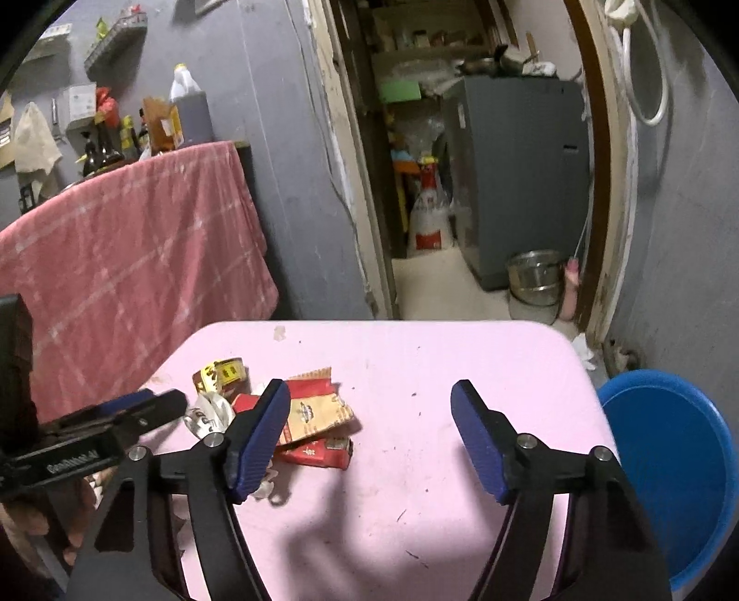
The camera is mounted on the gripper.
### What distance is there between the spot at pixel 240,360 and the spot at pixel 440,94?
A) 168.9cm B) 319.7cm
A)

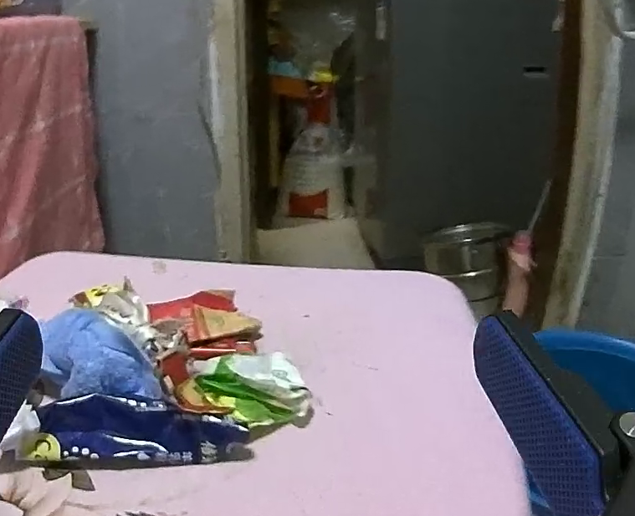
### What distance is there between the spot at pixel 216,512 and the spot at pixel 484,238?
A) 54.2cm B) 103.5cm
B)

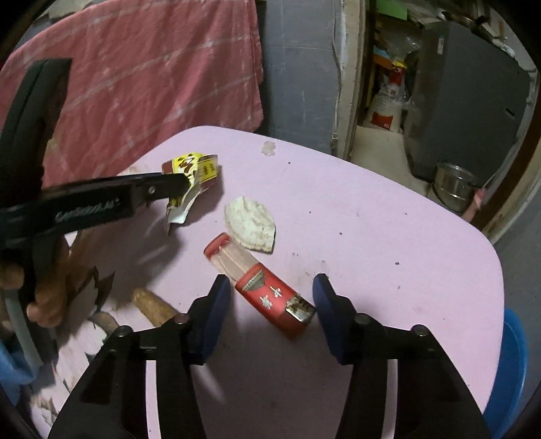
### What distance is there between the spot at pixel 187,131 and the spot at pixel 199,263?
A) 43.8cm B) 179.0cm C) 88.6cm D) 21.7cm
D)

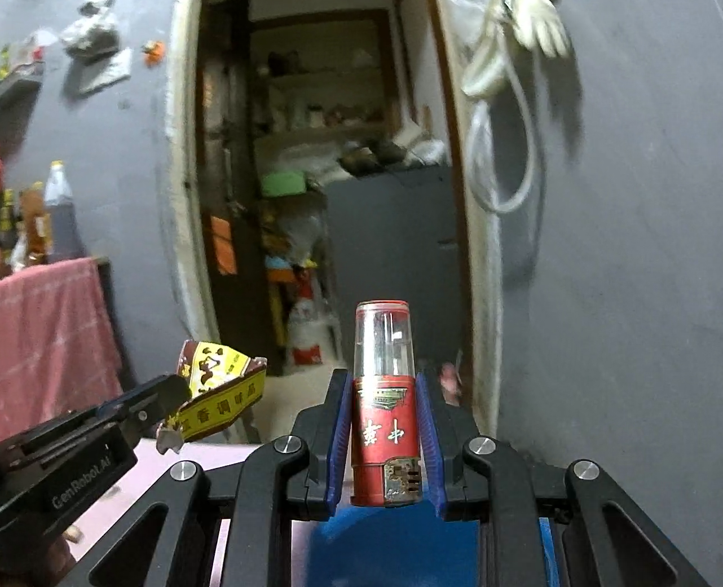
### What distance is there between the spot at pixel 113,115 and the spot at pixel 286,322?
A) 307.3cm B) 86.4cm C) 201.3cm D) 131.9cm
D)

